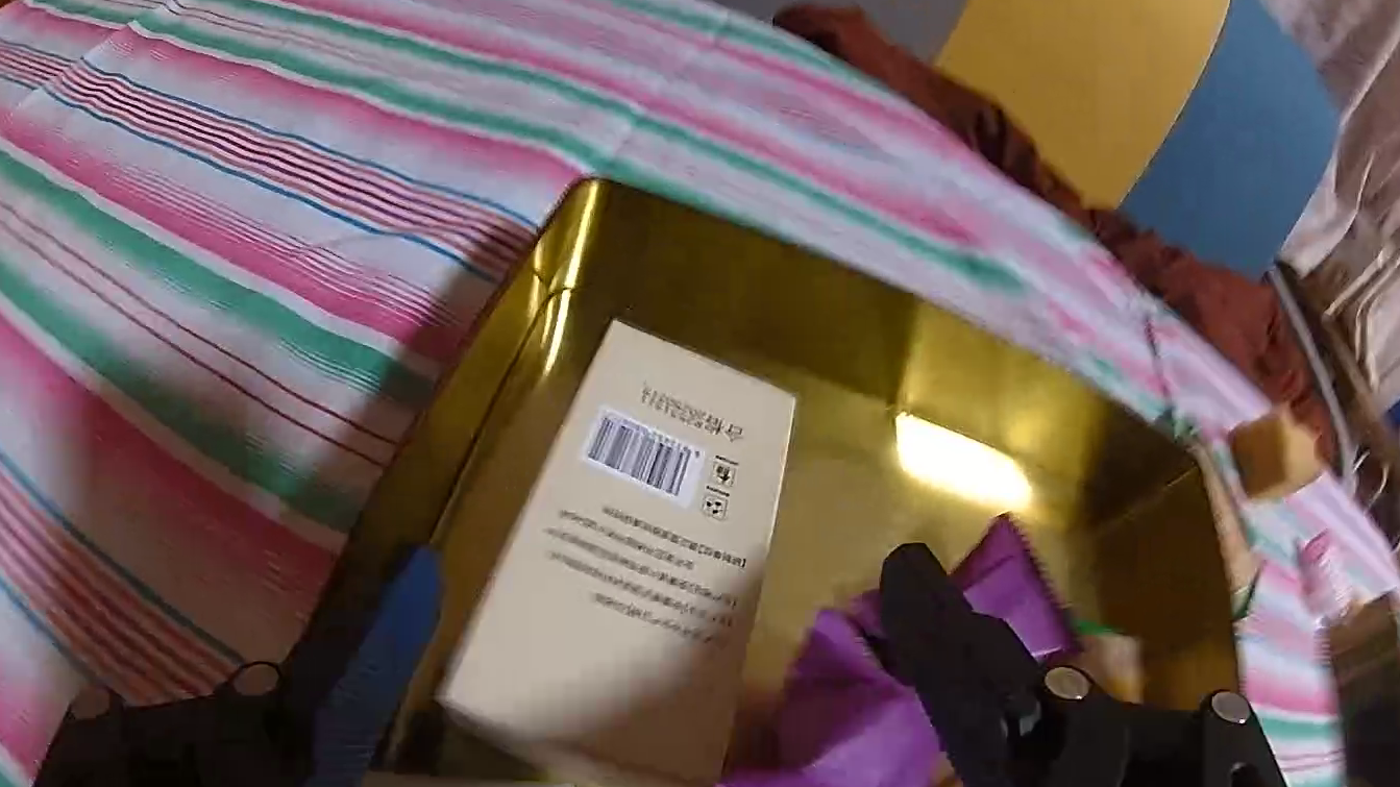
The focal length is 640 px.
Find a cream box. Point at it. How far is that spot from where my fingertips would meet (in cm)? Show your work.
Where the fingertips would meet: at (656, 538), depth: about 13.1 cm
Cream box: at (633, 540), depth: about 12.1 cm
Forward = object depth - fingertip depth = 12.1 - 13.1 = -1.0 cm
Right of the fingertips: about -0.5 cm
Down from the fingertips: about -0.2 cm
Straight-line distance = sqrt(forward^2 + right^2 + down^2) = sqrt((-1.0)^2 + (-0.5)^2 + (-0.2)^2) = 1.1 cm
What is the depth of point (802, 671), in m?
0.139
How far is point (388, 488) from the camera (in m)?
0.116
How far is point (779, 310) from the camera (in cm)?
21.1
